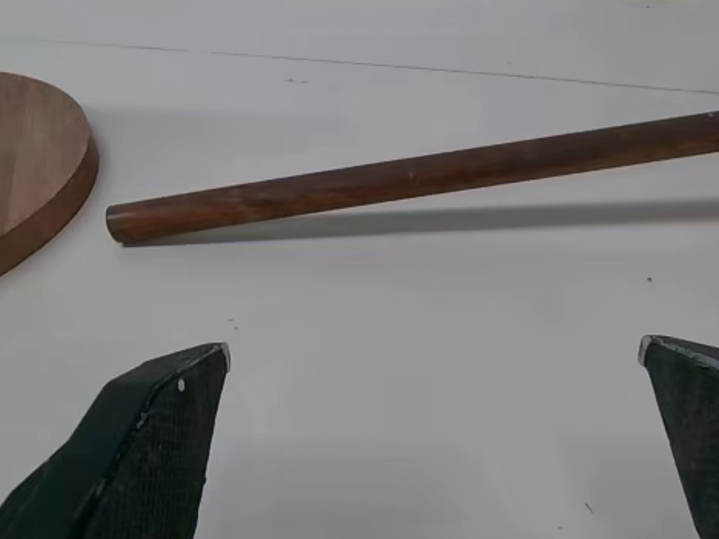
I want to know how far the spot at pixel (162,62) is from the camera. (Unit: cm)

I'd estimate 29.1 centimetres.

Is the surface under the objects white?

Yes, the surface is white.

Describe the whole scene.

A dark brown wooden rod lies at a slight angle across a white surface, casting a shadow below it. Part of a round wooden piece shows at the left edge. Two dark gripper fingers reach in from the bottom corners.

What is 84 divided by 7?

It is 12.

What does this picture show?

It shows a gripper's view of a brown wooden rod and part of a round wooden piece on a white surface.

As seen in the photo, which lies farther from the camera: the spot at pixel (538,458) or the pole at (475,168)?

That's the pole at (475,168).

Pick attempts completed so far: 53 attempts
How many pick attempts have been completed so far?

53 attempts

